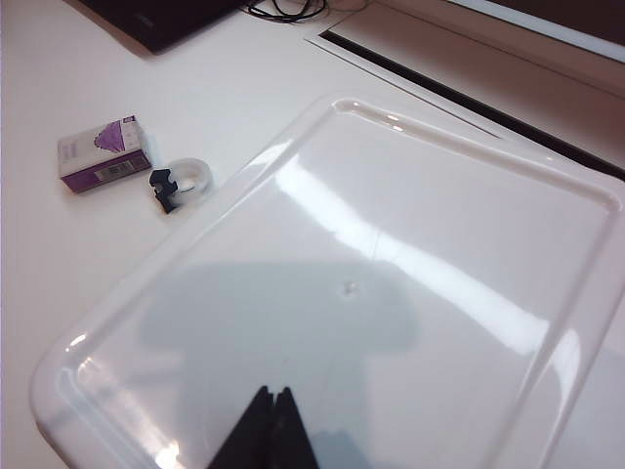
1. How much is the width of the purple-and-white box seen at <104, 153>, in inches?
2.9 inches
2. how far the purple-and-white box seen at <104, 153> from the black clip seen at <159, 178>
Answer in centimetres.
5.9 centimetres
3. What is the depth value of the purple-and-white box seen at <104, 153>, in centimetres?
39.8 centimetres
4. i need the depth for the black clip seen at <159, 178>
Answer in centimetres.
38.6 centimetres
